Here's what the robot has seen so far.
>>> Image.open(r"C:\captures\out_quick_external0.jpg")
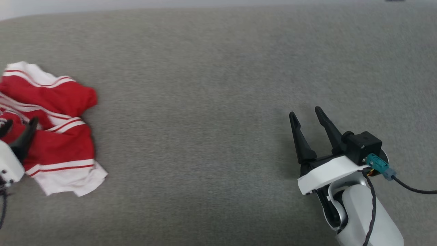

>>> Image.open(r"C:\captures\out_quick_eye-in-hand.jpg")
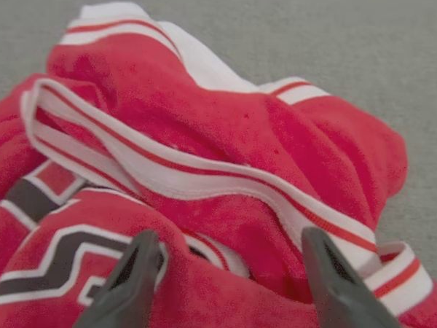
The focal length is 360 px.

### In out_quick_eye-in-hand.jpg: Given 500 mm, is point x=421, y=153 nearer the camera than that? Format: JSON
{"estimate": true}

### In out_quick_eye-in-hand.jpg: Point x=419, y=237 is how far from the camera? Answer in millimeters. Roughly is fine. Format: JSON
{"estimate_mm": 198}

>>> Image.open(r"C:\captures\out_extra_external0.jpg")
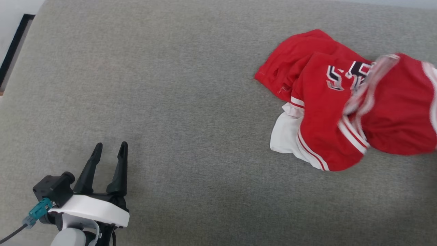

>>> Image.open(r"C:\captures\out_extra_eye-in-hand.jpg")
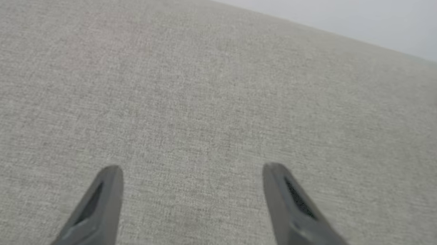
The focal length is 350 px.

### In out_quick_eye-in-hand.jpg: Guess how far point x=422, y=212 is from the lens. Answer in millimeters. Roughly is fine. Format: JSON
{"estimate_mm": 207}

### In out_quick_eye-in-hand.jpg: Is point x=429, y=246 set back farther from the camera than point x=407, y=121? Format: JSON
{"estimate": false}

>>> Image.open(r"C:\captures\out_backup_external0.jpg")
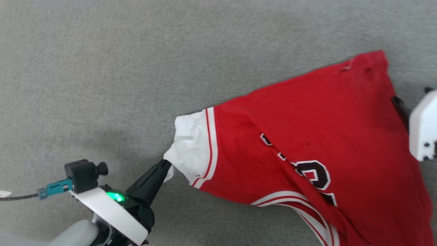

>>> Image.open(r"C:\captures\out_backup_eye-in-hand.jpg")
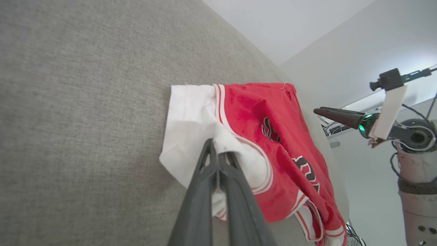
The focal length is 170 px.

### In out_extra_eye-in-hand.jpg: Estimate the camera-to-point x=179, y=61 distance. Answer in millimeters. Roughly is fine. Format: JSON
{"estimate_mm": 272}

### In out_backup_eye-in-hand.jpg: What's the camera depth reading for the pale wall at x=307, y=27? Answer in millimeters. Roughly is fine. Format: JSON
{"estimate_mm": 616}

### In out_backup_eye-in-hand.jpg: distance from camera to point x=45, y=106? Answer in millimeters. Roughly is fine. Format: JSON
{"estimate_mm": 94}

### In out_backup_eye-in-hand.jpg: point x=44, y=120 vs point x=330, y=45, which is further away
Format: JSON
{"estimate": "point x=330, y=45"}

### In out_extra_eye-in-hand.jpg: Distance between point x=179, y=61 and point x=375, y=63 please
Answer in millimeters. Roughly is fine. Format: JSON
{"estimate_mm": 203}

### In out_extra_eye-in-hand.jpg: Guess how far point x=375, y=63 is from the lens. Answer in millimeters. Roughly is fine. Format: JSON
{"estimate_mm": 357}

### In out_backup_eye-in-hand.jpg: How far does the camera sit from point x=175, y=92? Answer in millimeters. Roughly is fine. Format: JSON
{"estimate_mm": 153}

